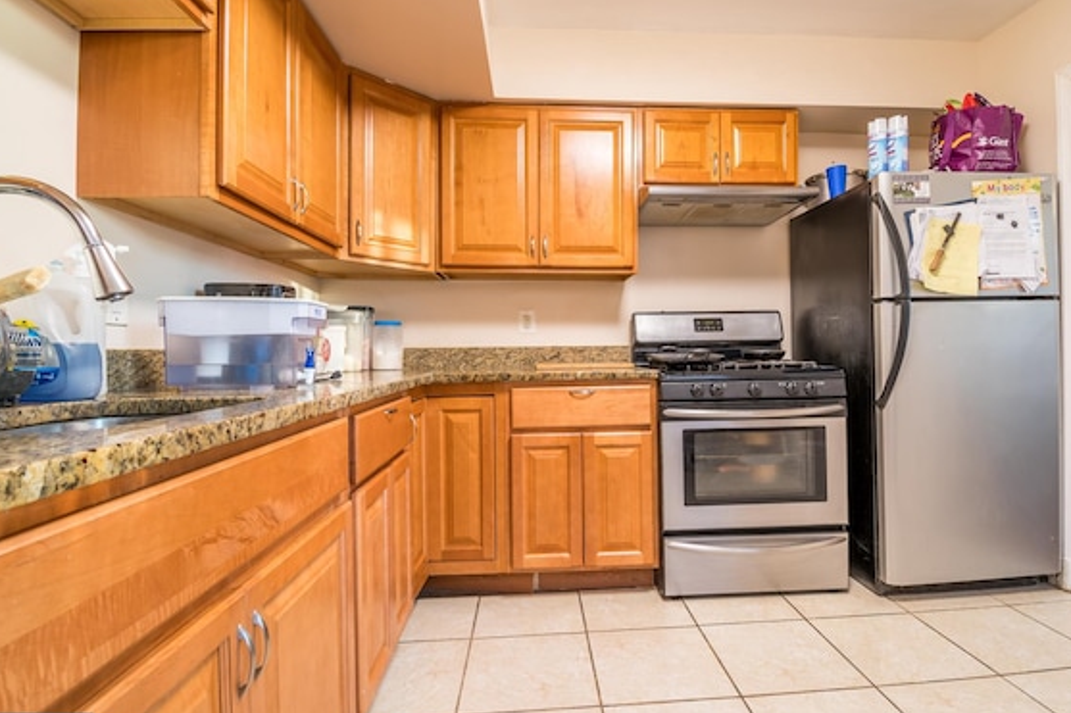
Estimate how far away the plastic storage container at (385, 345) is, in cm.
241.6
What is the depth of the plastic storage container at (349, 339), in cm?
224.2
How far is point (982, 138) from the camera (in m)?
2.168
